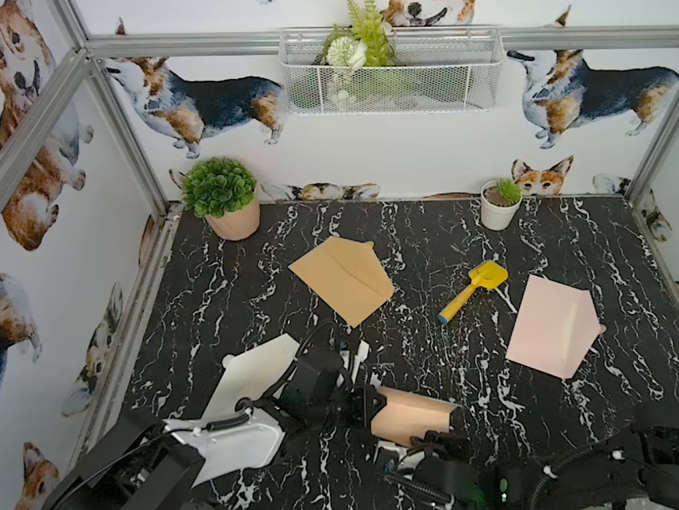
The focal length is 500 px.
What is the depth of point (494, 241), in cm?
116.2
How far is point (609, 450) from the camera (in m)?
0.512
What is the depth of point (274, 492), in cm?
81.8
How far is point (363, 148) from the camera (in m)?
1.170
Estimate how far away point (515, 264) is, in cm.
112.2
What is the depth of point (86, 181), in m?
0.942
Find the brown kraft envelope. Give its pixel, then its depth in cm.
(349, 274), 109.1 cm
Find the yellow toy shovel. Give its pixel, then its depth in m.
(489, 275), 1.089 m
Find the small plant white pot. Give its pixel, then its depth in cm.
(500, 196), 112.5 cm
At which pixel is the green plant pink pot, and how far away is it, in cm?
(222, 193), 103.8 cm
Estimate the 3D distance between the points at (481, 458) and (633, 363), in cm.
36.1
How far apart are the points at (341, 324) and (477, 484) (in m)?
0.451
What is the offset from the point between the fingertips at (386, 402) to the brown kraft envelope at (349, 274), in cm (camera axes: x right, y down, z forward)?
-7.7, -21.2, 21.4
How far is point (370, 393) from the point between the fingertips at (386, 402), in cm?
10.3
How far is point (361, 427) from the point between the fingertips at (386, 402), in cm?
11.0
